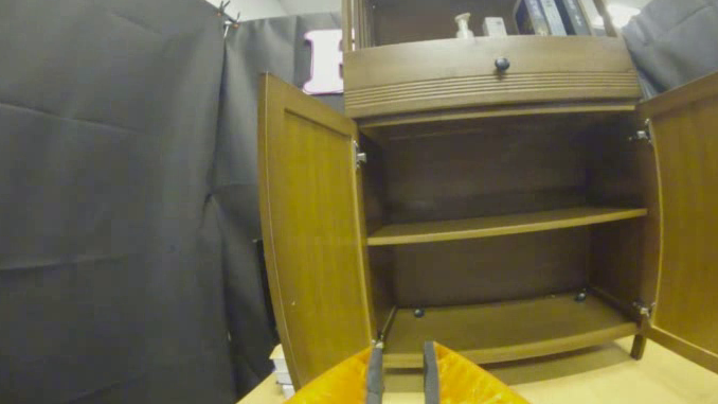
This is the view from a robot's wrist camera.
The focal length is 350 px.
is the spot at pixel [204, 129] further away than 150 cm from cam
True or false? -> false
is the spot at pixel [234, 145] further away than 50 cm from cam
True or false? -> true
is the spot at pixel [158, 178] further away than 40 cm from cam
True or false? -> true
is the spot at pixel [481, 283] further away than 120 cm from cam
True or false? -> false
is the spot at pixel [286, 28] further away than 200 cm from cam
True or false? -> false
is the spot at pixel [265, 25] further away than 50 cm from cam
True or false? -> true
